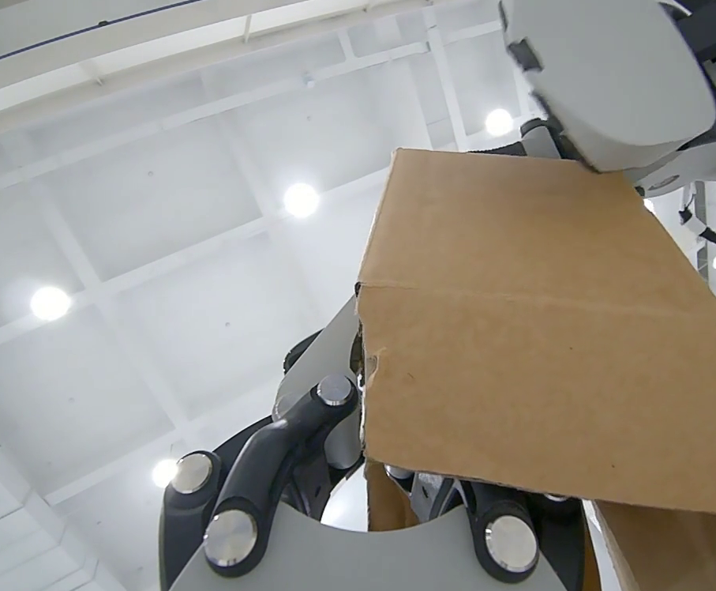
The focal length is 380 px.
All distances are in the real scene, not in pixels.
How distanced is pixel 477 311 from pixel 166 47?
3.134 m

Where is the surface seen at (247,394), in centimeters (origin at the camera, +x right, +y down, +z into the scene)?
(-107.9, 93.3, 375.8)

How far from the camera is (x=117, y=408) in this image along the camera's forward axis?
3787 mm

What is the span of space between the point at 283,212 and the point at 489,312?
3246mm

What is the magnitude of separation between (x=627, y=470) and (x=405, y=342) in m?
0.044

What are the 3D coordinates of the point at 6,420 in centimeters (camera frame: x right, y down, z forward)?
(-328.0, 116.5, 368.9)

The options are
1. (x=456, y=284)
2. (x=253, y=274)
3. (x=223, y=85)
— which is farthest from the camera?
(x=253, y=274)

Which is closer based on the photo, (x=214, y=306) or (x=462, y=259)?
(x=462, y=259)

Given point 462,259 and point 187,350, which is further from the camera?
point 187,350

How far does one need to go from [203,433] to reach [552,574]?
4.284 m

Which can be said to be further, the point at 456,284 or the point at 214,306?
the point at 214,306

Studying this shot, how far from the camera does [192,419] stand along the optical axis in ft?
12.402

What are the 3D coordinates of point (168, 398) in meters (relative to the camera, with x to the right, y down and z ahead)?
(-1.762, 0.940, 3.675)

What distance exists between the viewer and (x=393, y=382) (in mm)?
71

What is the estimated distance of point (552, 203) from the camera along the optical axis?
96mm

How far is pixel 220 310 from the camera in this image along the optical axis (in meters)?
3.437

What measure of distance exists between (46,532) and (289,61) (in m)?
5.201

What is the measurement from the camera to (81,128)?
2792 mm

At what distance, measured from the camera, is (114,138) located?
9.313 feet

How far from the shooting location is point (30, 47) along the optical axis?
2230mm

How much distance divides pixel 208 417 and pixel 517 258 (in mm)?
4157

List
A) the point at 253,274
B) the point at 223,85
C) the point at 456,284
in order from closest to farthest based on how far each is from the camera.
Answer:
the point at 456,284
the point at 223,85
the point at 253,274

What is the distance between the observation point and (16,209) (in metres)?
3.008
